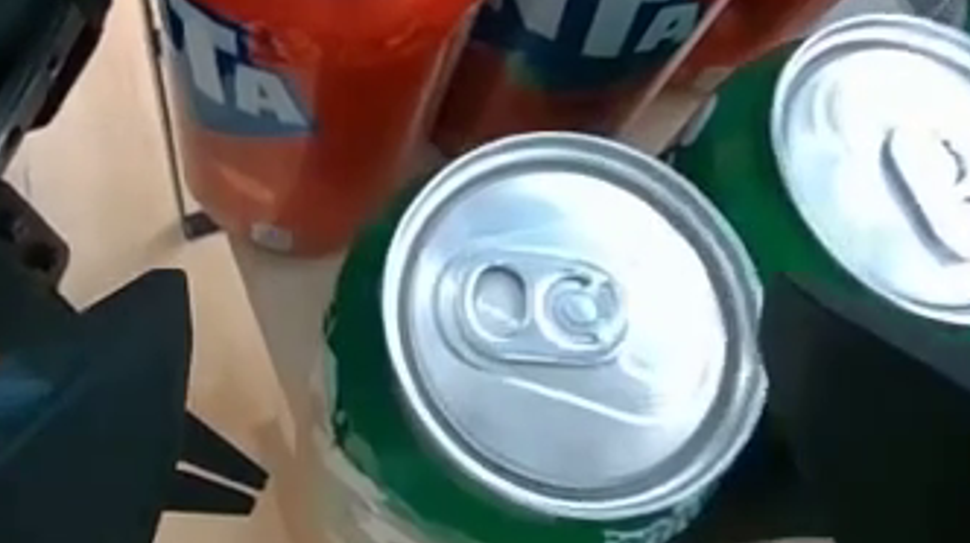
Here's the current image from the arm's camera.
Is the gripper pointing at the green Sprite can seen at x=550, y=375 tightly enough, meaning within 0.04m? yes
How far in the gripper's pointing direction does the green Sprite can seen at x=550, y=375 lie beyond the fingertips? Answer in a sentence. The approach depth from the fingertips to the green Sprite can seen at x=550, y=375 is about 13mm.
